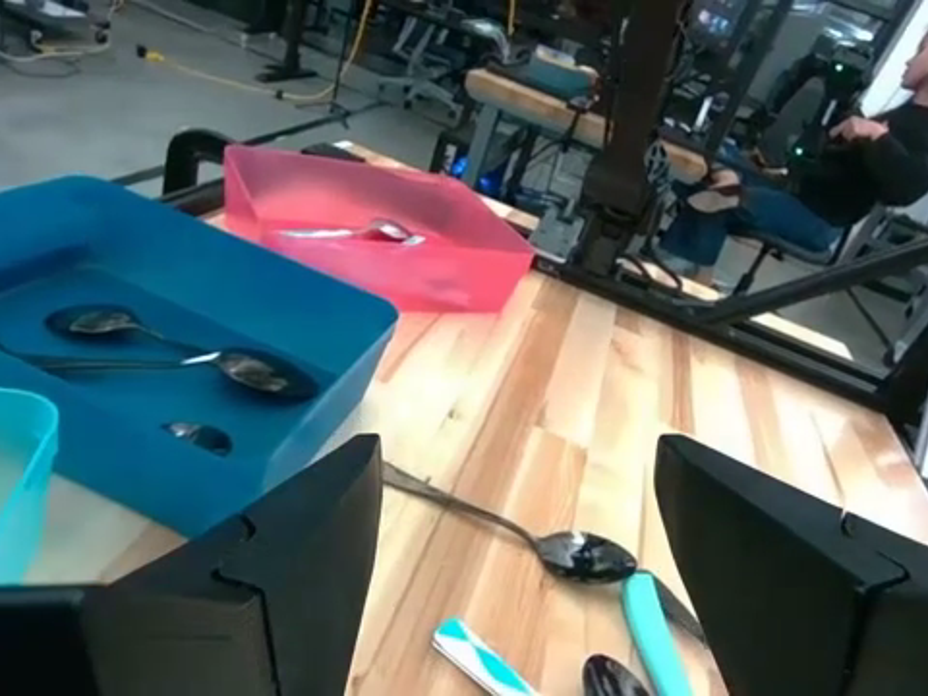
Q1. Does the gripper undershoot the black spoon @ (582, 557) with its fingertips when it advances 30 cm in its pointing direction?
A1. no

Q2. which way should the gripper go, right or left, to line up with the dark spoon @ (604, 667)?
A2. right

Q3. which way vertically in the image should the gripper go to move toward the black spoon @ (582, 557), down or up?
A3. down

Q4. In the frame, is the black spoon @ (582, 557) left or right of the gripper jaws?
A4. right

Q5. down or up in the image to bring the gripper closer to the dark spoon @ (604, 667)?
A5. down

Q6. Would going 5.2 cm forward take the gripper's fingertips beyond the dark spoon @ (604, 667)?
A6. no

